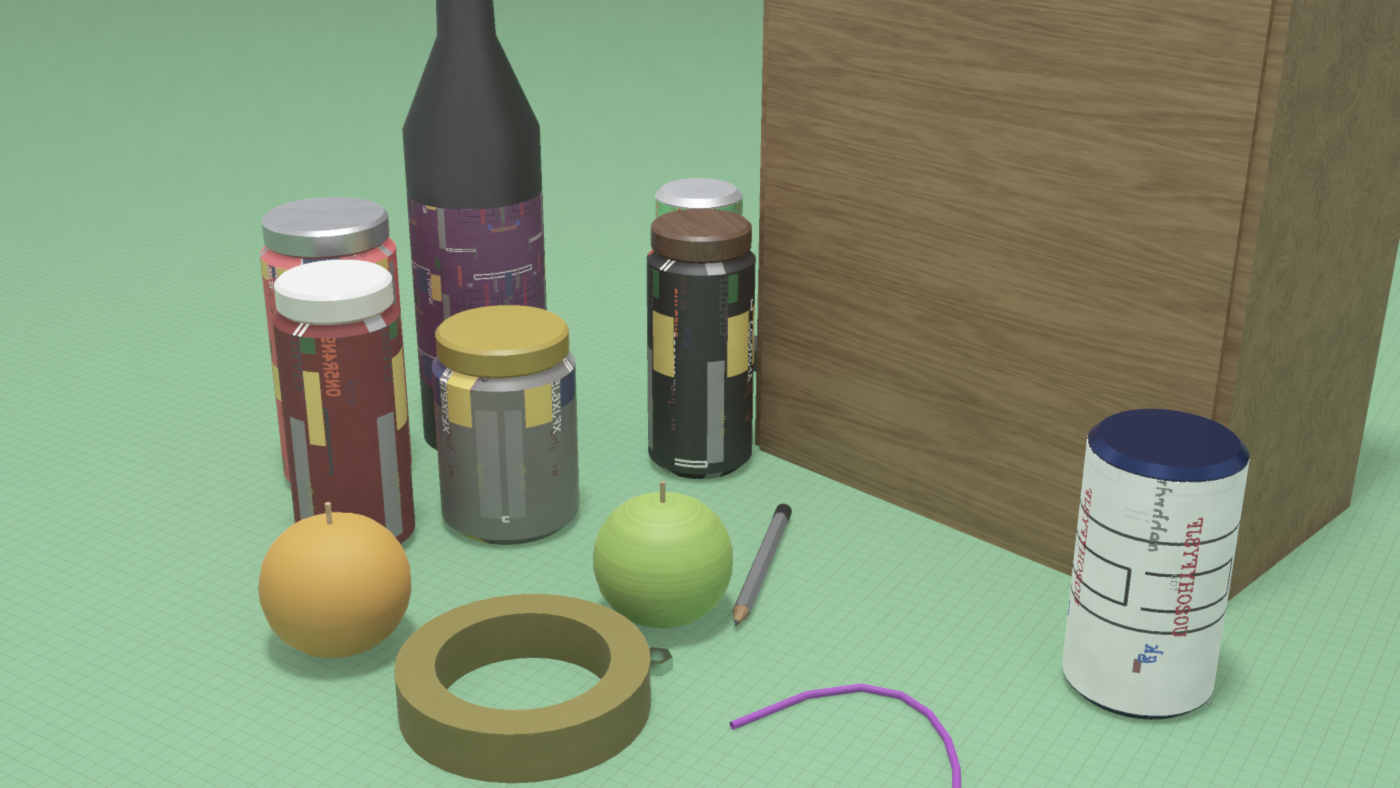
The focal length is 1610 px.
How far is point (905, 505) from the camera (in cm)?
87.6
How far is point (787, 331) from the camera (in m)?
0.901
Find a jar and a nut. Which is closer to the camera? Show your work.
Jar: at (700, 342), depth ≈ 87.0 cm
Nut: at (660, 661), depth ≈ 72.5 cm
Comparison: 72.5 < 87.0
Closer: nut
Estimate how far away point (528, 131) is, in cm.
87.7
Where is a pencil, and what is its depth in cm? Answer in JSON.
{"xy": [761, 563], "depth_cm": 80.5}
